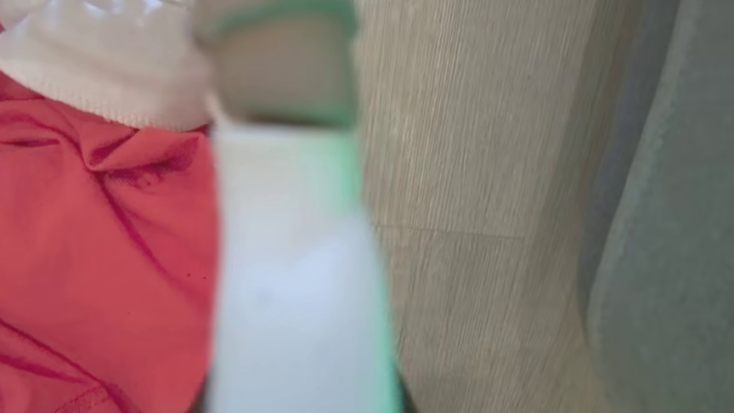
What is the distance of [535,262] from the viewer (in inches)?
13.96

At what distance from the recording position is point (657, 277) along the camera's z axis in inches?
8.04

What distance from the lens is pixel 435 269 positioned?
0.353 m

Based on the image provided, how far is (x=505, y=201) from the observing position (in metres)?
0.337

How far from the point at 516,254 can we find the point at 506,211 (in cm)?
3.8

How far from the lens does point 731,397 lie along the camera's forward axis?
16.6 centimetres

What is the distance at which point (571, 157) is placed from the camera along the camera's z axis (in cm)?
33.0

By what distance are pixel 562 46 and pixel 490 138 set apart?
0.248ft

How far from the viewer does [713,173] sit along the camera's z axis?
187mm

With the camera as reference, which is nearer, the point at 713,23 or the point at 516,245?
the point at 713,23

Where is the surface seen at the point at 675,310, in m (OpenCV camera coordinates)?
(0.126, 0.043, 0.193)

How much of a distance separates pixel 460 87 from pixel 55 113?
0.253 meters

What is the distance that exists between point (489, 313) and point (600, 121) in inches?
6.59

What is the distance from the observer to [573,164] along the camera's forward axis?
1.087 ft

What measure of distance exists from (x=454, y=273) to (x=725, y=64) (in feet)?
0.703

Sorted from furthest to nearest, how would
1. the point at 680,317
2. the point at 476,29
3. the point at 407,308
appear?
the point at 407,308 > the point at 476,29 > the point at 680,317

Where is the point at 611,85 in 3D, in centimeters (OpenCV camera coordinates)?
(16.7, -8.4, 31.5)

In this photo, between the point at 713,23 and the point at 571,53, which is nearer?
the point at 713,23

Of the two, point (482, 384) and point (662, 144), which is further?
point (482, 384)

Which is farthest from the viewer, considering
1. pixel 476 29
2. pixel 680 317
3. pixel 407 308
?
pixel 407 308

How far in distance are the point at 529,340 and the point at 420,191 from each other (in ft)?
0.524

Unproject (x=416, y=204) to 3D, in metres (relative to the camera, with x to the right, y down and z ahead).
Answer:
(0.037, -0.001, 0.334)

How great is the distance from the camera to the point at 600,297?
23.3 centimetres
